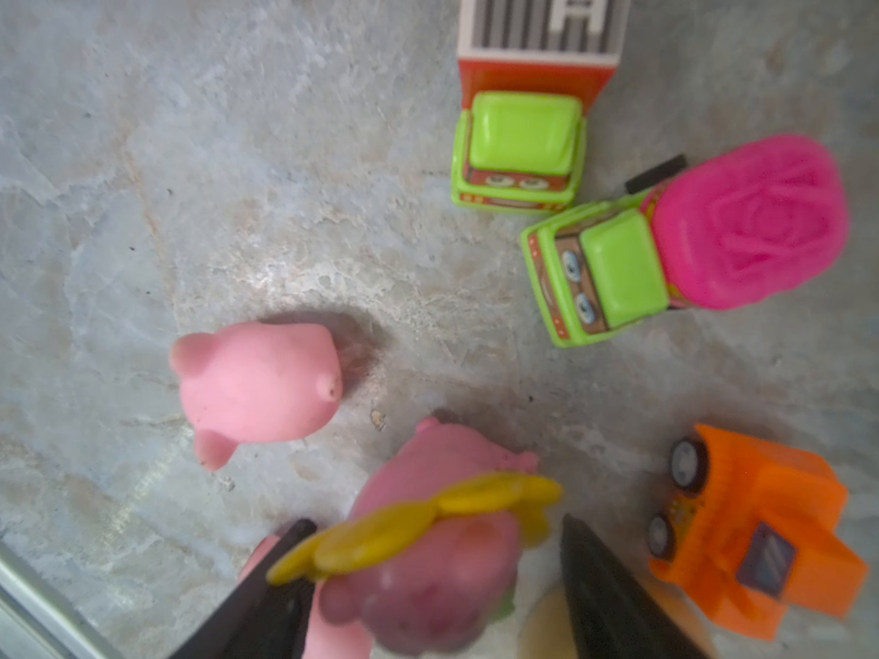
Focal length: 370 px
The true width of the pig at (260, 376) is 0.040 m.
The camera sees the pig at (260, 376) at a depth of 0.091 m.
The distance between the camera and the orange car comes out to 0.083 m.
